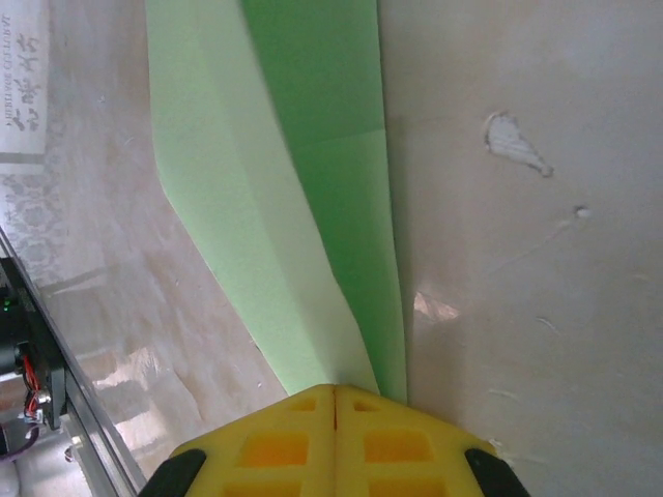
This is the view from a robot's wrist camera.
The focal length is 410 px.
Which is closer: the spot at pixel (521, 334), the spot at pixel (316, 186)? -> the spot at pixel (521, 334)
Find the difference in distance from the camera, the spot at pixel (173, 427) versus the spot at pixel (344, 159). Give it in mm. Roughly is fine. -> 86 mm
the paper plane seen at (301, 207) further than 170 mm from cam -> no
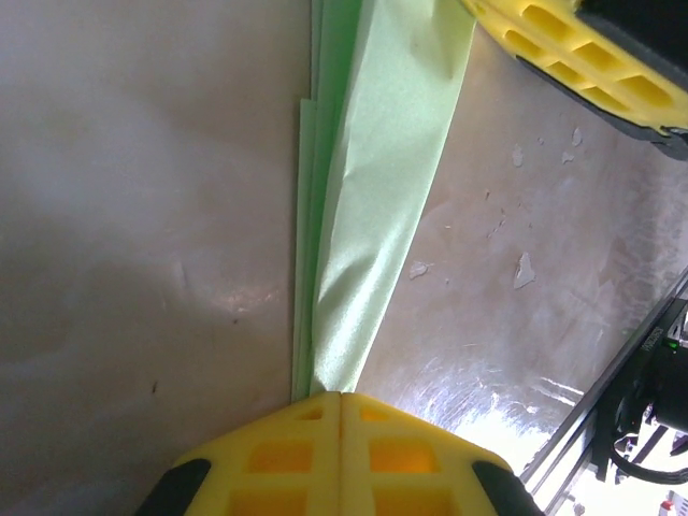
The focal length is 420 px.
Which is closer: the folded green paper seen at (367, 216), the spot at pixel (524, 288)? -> the folded green paper seen at (367, 216)
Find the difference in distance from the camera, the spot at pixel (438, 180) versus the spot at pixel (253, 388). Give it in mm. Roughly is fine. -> 26 mm
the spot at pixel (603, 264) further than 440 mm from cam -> no
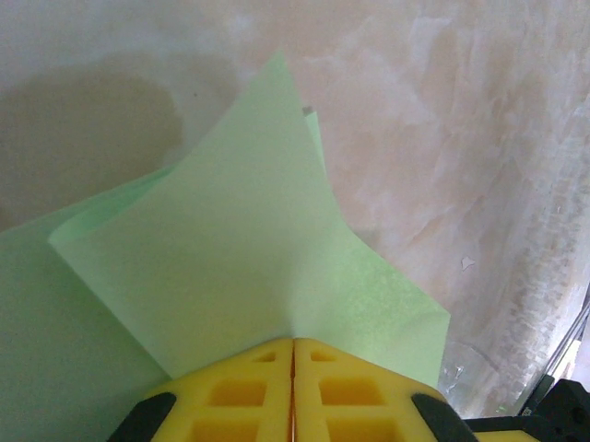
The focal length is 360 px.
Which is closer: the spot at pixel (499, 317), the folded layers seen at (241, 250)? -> the folded layers seen at (241, 250)
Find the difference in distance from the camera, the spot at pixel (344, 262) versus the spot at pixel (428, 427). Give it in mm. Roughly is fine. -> 42 mm
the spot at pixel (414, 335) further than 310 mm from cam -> no
